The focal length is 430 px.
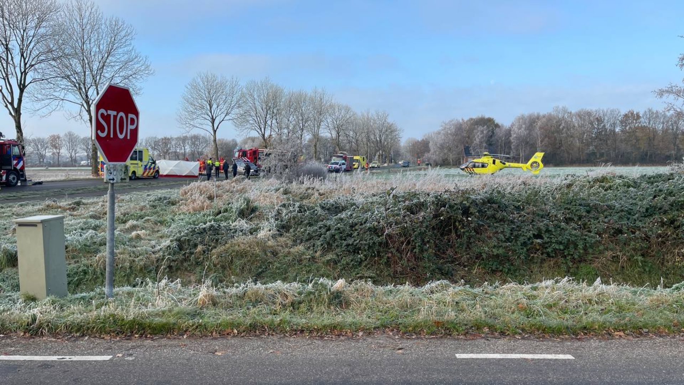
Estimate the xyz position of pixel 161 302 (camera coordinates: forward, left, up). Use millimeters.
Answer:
(4922, 2088, -1273)

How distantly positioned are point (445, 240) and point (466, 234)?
1.40 ft

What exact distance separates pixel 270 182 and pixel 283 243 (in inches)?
360

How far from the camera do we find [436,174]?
15.3 meters

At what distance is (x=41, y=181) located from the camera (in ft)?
91.8

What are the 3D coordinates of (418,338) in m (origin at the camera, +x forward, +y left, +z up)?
(4.25, -0.77, -1.46)

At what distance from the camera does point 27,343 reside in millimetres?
4125

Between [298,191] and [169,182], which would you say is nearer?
[298,191]

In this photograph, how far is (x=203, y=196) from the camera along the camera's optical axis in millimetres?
13523

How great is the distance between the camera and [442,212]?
8.48 m

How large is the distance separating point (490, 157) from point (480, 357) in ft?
122

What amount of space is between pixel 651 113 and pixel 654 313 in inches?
3604

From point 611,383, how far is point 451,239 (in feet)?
16.8

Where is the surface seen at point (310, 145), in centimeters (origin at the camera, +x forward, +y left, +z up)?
(5675, 425, 619)

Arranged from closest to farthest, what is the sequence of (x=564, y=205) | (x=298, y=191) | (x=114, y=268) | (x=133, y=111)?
(x=133, y=111)
(x=114, y=268)
(x=564, y=205)
(x=298, y=191)

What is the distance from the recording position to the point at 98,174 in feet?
116

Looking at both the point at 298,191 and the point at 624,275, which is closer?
the point at 624,275

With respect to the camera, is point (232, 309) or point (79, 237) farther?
point (79, 237)

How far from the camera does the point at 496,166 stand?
37.4 meters

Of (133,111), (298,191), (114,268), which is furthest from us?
(298,191)

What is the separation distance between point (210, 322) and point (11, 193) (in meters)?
21.0

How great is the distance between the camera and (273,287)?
5441mm

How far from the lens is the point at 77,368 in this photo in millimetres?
3590
